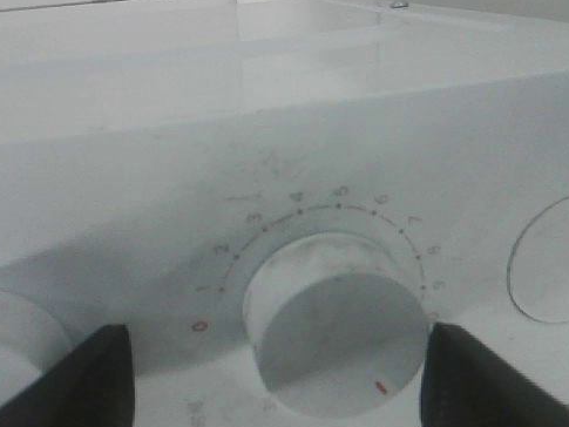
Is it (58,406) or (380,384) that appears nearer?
(58,406)

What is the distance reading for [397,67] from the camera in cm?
14.6

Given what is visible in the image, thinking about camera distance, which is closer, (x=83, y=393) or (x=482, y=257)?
(x=83, y=393)

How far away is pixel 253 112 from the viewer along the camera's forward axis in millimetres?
115

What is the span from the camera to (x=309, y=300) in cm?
11.4

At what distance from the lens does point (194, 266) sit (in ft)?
0.407

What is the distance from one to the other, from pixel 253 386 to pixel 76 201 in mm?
60

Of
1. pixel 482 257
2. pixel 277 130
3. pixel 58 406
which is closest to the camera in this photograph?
pixel 58 406

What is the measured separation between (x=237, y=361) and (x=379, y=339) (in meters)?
0.035

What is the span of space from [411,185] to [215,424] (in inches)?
2.89

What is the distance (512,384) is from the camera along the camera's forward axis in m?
0.094

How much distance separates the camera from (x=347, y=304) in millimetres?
116

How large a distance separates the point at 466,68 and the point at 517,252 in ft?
0.146

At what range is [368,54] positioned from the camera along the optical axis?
16.7 cm

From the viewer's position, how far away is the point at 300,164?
0.395 feet

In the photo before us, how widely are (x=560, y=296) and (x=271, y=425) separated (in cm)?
7.8

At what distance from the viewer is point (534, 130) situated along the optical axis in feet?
0.423

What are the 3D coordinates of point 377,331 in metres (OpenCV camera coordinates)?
(0.019, 0.024, 0.120)

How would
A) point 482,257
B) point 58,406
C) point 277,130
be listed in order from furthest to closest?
point 482,257, point 277,130, point 58,406

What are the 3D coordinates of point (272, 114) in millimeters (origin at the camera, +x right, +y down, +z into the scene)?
(-2, -20, 116)

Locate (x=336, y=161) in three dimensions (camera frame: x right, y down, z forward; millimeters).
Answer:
(11, -11, 122)

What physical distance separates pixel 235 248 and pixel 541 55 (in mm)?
87
